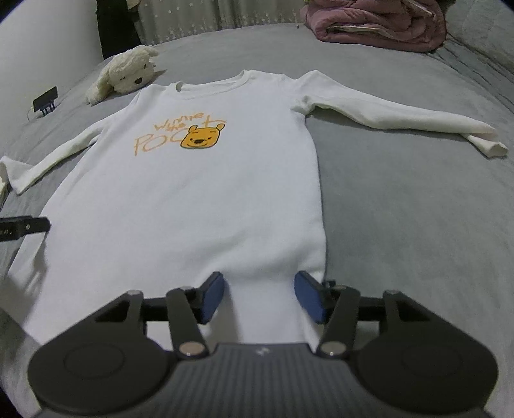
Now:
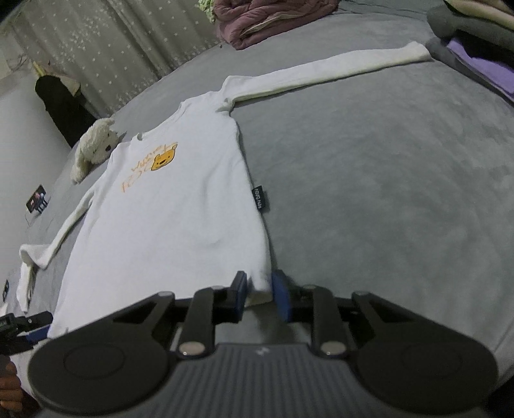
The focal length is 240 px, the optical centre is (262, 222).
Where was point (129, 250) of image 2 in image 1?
[119, 256]
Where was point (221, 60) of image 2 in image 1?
[298, 42]
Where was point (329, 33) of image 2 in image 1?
[426, 78]
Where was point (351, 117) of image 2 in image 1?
[452, 223]
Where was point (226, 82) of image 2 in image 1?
[309, 75]
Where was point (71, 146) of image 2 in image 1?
[103, 58]
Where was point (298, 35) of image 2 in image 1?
[392, 60]
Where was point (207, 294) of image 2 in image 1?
on the gripper
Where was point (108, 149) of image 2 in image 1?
[138, 81]
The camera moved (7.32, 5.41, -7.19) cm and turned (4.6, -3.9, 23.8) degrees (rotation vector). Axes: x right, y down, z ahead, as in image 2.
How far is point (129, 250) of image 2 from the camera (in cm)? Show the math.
Match in image 1: (119, 256)
Lens distortion: too large to triangulate
Depth: about 25.2 cm
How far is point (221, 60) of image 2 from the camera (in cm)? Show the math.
Match in image 1: (298, 42)
Lens distortion: too large to triangulate
Depth: about 73.1 cm
